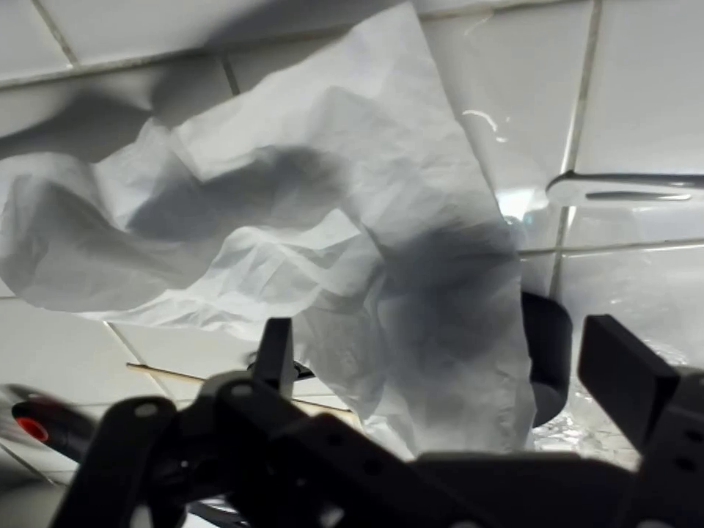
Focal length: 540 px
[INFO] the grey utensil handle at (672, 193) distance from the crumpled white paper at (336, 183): 12.4 centimetres.
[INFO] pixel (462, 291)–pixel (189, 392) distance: 19.1 centimetres.
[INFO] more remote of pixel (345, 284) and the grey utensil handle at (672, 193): Pixel (345, 284).
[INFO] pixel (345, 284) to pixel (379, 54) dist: 10.8 centimetres.
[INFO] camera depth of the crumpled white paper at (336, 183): 20.3 centimetres.
